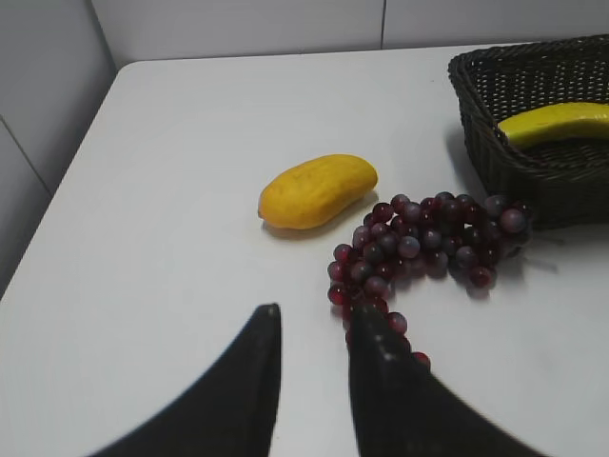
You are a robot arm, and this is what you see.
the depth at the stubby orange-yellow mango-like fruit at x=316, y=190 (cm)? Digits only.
41.8
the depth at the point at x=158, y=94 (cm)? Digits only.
62.6
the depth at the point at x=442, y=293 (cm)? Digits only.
39.7
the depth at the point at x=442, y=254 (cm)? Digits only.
39.4
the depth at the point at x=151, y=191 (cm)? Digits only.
49.0
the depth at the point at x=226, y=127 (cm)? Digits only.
57.0
